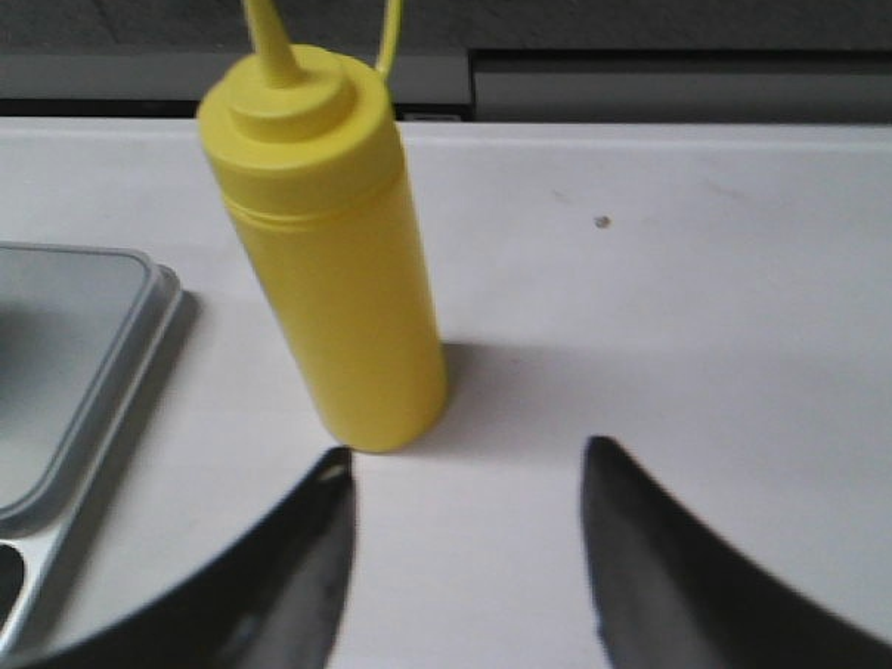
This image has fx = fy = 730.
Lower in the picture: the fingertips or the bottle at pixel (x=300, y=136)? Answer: the fingertips
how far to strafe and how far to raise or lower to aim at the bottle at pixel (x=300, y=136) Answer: 5.2cm to the left / 4.1cm up
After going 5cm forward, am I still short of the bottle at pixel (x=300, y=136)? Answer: yes
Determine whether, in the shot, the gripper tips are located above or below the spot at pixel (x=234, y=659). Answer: above
